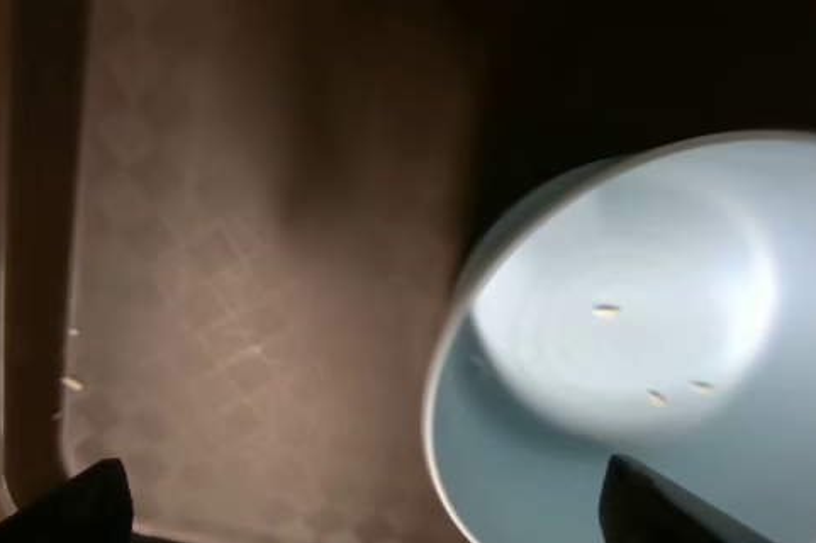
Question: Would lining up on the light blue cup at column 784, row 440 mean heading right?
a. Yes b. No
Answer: a. Yes

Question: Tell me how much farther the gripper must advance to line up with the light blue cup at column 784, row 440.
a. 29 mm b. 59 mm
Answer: b. 59 mm

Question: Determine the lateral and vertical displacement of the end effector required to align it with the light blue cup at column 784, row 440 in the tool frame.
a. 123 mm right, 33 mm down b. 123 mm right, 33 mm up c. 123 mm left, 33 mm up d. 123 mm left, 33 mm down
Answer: a. 123 mm right, 33 mm down

